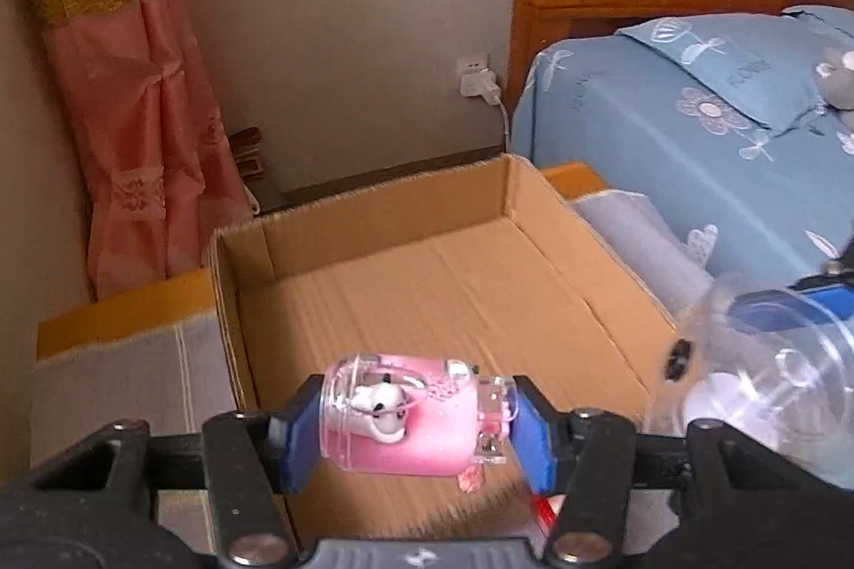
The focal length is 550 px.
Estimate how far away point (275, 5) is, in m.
1.01
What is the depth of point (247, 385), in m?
0.31
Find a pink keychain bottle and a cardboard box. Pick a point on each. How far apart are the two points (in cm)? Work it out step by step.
Pink keychain bottle: at (391, 412), depth ≈ 12.8 cm
Cardboard box: at (473, 264), depth ≈ 43.8 cm
Difference in the image plane ≈ 5.7 cm
Depth difference = 43.8 - 12.8 = 31.0 cm
Total distance = √(difference in the image plane² + depth difference²) = √(5.7² + 31.0²) = 31.5 cm
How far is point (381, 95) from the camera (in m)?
1.25
